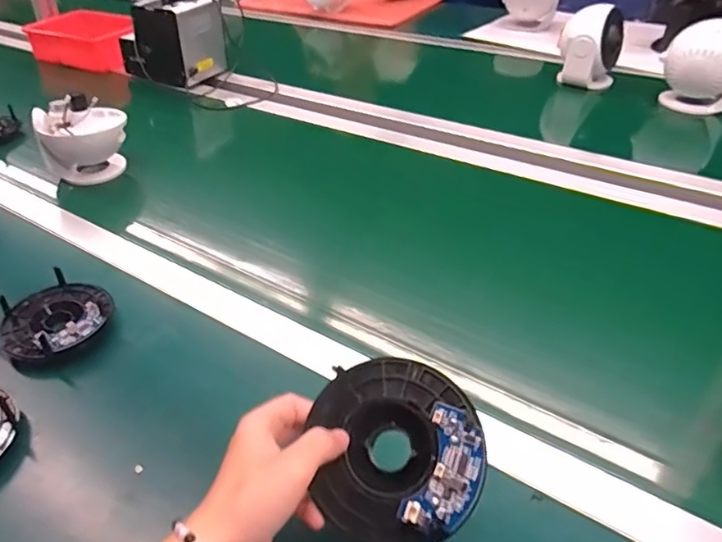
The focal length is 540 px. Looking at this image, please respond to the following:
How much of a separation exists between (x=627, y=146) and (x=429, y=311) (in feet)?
1.590

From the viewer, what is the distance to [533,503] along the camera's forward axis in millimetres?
397

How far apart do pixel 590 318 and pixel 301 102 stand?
667mm

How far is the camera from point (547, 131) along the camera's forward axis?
3.707 feet

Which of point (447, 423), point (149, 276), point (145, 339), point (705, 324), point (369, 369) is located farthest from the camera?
point (705, 324)

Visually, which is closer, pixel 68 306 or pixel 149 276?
pixel 68 306

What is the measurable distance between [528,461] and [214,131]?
0.985 metres

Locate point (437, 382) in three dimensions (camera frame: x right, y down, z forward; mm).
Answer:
(42, 64, 326)

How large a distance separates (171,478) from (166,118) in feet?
2.922

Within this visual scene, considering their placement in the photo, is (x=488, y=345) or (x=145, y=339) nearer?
(x=145, y=339)

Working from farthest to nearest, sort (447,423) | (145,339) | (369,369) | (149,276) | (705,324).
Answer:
(705,324)
(149,276)
(145,339)
(369,369)
(447,423)

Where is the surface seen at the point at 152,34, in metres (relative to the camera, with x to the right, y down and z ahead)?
(-0.412, -0.464, 1.001)

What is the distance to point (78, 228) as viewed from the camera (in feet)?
2.522

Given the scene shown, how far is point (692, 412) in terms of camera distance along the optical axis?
89.5cm

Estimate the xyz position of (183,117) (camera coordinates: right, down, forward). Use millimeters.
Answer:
(-372, -318, 1072)

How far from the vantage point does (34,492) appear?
363 millimetres

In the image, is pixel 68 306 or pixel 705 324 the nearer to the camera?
pixel 68 306

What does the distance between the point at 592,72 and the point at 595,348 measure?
500 millimetres

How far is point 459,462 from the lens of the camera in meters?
0.297

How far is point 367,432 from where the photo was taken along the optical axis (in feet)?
1.069

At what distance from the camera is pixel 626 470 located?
0.440 m

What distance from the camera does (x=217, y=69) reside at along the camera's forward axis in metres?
1.085

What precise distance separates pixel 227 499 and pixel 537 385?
89.0cm
